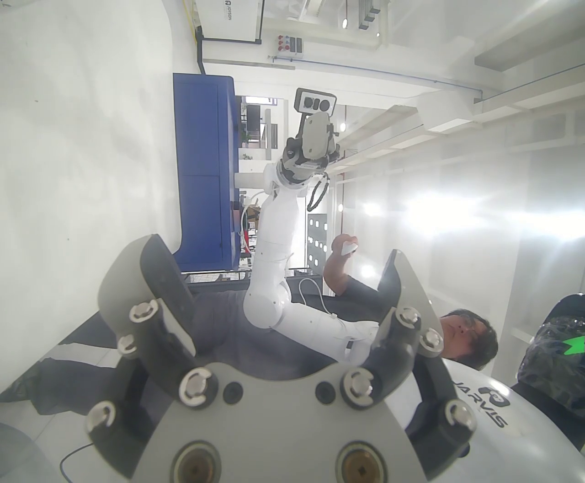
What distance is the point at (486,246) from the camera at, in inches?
About 160.6 inches
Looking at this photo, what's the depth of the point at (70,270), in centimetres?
About 22.1 centimetres
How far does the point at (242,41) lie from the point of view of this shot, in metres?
About 3.730 metres
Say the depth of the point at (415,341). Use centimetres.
About 7.6 centimetres
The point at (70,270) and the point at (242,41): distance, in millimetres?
About 5056 millimetres
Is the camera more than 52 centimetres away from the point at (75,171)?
No
